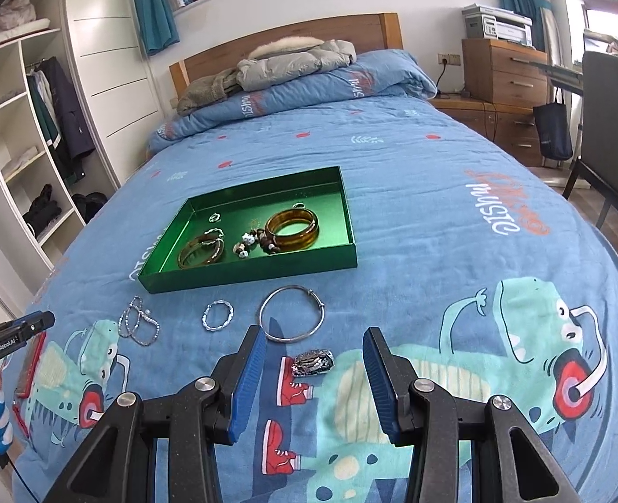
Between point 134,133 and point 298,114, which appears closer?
point 298,114

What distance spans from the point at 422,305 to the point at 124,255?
0.524m

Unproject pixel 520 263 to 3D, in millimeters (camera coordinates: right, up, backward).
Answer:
(248, -12, -247)

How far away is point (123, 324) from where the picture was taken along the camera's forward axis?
1.032 ft

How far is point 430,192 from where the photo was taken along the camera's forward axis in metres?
0.401

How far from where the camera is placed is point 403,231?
1.111 feet

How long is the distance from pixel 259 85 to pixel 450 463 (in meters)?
1.428

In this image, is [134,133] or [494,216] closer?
[494,216]

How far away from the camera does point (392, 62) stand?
1.084 metres

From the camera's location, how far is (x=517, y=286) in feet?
0.736

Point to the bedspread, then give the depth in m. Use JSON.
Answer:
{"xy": [441, 234], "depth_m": 0.319}

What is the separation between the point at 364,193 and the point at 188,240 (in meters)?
0.306

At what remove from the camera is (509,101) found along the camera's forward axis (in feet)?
3.672

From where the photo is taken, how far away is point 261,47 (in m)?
1.176

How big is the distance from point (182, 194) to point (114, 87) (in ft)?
4.671

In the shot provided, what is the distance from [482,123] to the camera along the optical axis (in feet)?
4.061

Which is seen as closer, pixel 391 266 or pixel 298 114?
pixel 391 266

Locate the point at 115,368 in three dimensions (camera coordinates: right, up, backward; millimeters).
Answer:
(-251, -147, -261)
